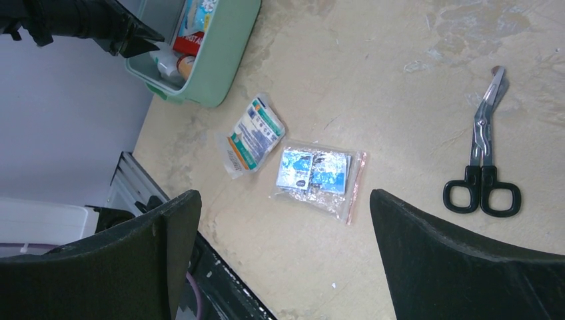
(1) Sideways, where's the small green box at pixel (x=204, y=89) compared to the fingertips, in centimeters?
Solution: left 13.6 centimeters
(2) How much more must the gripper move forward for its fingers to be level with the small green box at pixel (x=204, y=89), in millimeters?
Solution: 314 millimeters
